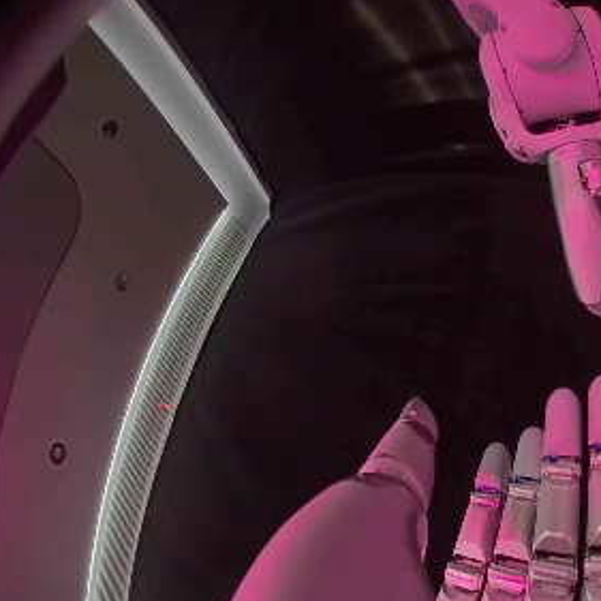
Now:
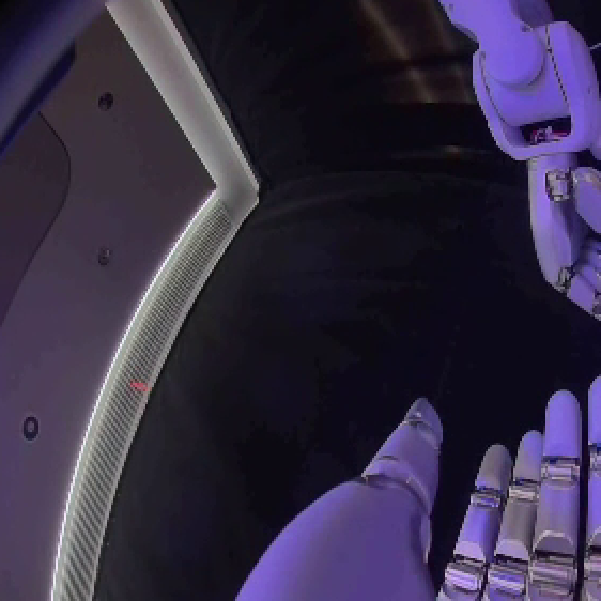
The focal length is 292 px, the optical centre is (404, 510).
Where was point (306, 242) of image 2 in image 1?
[322, 253]
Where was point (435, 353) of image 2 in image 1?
[460, 358]
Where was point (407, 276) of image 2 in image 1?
[427, 281]
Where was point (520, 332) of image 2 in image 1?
[544, 330]
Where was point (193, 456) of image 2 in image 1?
[221, 473]
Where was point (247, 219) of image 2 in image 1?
[260, 234]
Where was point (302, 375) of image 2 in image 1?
[327, 387]
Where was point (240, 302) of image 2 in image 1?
[259, 317]
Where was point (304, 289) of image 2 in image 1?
[324, 300]
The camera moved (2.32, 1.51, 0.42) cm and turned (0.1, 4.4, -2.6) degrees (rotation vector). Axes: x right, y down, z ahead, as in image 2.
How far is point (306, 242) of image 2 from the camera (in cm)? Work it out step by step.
Same point in image 1: (322, 253)
Lens distortion: too large to triangulate
Depth: about 81.9 cm
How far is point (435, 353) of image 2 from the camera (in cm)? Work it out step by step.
Same point in image 1: (460, 358)
Lens distortion: too large to triangulate
Depth: about 66.3 cm
